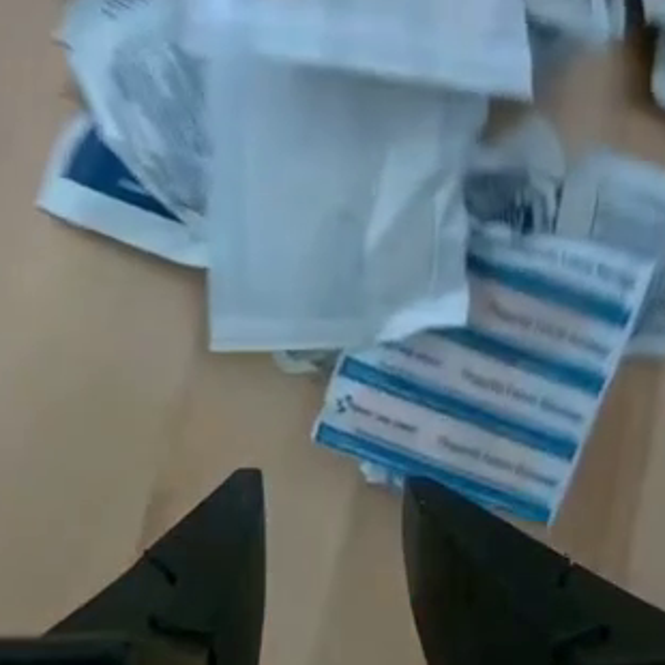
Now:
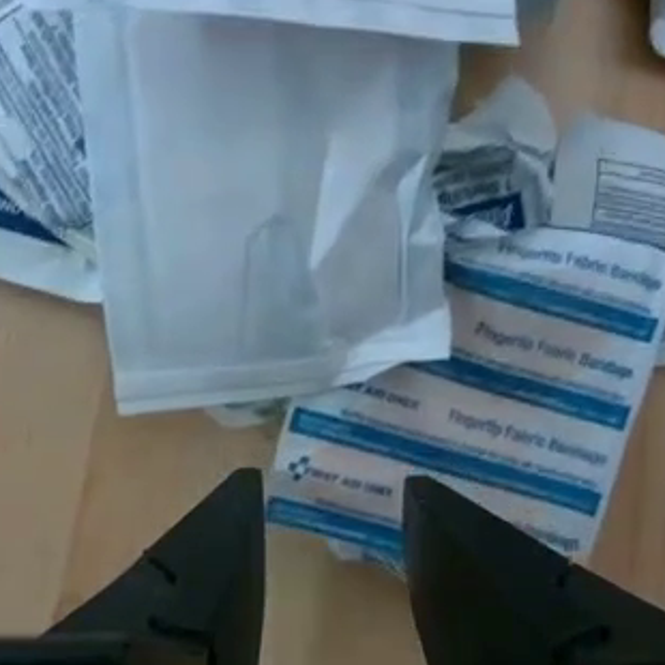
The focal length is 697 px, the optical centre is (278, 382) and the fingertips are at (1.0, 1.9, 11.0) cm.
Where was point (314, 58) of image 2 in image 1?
[378, 102]
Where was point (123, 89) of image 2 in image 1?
[238, 113]
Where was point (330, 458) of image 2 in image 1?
[368, 398]
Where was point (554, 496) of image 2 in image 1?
[540, 444]
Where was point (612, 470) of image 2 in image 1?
[586, 430]
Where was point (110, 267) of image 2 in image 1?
[216, 241]
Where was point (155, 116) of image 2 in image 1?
[259, 132]
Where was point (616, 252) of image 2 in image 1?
[601, 255]
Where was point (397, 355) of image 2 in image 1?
[426, 322]
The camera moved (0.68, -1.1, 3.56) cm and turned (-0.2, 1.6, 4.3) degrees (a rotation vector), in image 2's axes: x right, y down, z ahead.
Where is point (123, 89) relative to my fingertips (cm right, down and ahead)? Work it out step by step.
Same point in image 1: (238, 113)
Lens distortion: small
Corrected for the turn = (238, 113) rotated by (0.2, -1.6, -4.3) degrees = (198, 114)
Parallax in x = 198 - 123 = 75 px
Pixels from centre = 198 - 278 = -80 px
Depth = (focal length × move right - pixels from centre × move ahead) / parallax = (697 × 0.68 - (-80) × 3.56) / 75 = (473.96 - (-284.8)) / 75 = 758.76 / 75 = 10.1 cm
Right of the camera = (x - centre x) × depth / focal length = (123 - 278) × 10.1 / 697 = -2.2 cm
Down from the camera = (y - centre y) × depth / focal length = (89 - 382) × 10.1 / 697 = -4.2 cm
From the fingertips = (right, down, depth) - fingertips = (-2.2, -4.2, 10.1) - (1.0, 1.9, 11.0) = (-3.2, -6.1, -0.9) cm
Is that point where the fingertips would close? no
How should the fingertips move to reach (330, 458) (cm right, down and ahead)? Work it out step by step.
Same point in image 1: (368, 398)
Lens distortion: small
Corrected for the turn = (368, 398) rotated by (0.2, -1.6, -4.3) degrees = (349, 389)
Parallax in y = 389 - 458 = -69 px
Pixels from centre = 389 - 382 = 7 px
Depth = (focal length × move down - pixels from centre × move ahead) / parallax = (697 × (-1.1) - 7 × 3.56) / (-69) = (-766.7 - 24.92) / (-69) = -791.62 / (-69) = 11.5 cm
Right of the camera = (x - centre x) × depth / focal length = (330 - 278) × 11.5 / 697 = 0.9 cm
Down from the camera = (y - centre y) × depth / focal length = (458 - 382) × 11.5 / 697 = 1.3 cm
From the fingertips = (right, down, depth) - fingertips = (0.9, 1.3, 11.5) - (1.0, 1.9, 11.0) = (-0.1, -0.6, 0.5) cm
Is that point where the fingertips would close? maybe
